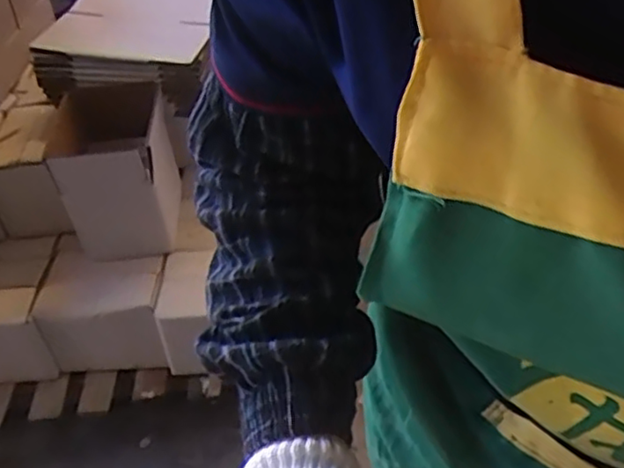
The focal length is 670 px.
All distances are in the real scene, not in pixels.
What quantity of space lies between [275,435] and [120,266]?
953 mm

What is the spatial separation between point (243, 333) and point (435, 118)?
0.184m

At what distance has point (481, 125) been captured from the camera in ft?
0.662

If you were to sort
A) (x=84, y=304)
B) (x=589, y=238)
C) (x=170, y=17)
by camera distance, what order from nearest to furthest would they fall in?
(x=589, y=238) < (x=84, y=304) < (x=170, y=17)

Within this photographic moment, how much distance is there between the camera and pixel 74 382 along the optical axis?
4.191 ft

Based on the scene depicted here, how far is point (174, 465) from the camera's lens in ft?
4.180

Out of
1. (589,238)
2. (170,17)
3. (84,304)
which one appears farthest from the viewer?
(170,17)

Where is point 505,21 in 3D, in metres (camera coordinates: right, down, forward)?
(0.057, -0.062, 0.196)

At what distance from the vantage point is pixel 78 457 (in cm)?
123.5

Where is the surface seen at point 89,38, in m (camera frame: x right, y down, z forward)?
(-0.429, -0.378, 1.286)

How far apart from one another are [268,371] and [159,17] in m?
1.292

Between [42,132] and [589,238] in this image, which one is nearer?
[589,238]

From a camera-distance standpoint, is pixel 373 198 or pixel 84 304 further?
pixel 84 304

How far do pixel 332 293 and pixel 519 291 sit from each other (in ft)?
0.504

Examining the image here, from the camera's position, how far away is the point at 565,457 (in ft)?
1.098

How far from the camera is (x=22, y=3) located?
1.540m

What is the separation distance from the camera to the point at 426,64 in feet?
0.657

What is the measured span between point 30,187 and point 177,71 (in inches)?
13.64

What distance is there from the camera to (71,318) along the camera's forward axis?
1178 mm

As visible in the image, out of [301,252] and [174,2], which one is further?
[174,2]

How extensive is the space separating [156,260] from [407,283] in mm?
1054

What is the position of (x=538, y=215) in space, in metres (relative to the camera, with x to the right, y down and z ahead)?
(0.069, -0.005, 0.203)

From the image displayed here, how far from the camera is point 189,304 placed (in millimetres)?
1224
